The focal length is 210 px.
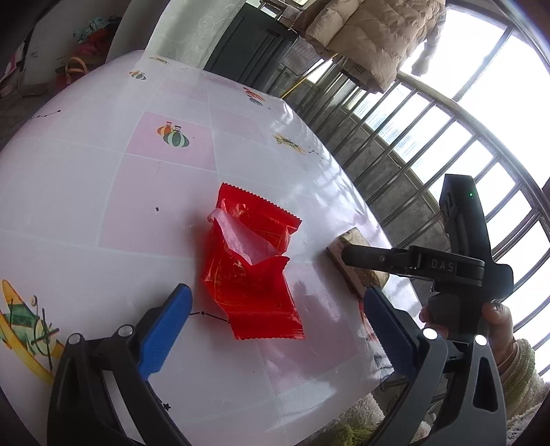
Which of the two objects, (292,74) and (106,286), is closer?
(106,286)

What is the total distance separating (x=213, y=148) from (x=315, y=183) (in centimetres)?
16.9

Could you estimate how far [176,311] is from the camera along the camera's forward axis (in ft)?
0.294

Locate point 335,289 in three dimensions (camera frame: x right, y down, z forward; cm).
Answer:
(6.0, 5.9, 20.0)

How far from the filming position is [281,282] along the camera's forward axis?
0.129 meters

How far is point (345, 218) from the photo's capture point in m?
0.313

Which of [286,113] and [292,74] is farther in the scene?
[292,74]

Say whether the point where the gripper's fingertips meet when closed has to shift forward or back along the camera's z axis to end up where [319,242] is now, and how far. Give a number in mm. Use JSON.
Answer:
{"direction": "forward", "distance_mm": 104}

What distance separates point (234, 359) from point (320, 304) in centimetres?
9.4

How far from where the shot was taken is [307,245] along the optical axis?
0.714 feet

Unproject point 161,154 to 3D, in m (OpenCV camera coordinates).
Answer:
(-0.110, -0.074, 0.175)

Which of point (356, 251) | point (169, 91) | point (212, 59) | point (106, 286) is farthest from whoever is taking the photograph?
point (212, 59)

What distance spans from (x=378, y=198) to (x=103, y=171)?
1.204 meters

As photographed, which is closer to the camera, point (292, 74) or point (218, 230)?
point (218, 230)

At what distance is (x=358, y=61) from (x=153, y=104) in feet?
2.869

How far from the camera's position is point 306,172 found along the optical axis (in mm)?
339

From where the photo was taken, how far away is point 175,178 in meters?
0.169

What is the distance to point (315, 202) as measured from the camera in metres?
0.288

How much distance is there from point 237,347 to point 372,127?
1350mm

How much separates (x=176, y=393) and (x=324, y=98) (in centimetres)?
186.8

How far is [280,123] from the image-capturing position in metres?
0.453

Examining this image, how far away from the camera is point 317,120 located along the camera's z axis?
1.495m

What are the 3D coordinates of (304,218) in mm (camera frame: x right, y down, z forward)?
(34, -14, 247)

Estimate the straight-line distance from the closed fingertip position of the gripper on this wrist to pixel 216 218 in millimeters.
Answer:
59

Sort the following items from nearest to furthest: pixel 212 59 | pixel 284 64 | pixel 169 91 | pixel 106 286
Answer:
pixel 106 286 < pixel 169 91 < pixel 212 59 < pixel 284 64

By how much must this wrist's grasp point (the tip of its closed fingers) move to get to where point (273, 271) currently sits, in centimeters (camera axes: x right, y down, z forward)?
(-0.1, -0.9, 0.1)

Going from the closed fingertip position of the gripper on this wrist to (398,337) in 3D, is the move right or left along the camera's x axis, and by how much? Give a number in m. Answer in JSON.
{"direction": "right", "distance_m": 0.053}
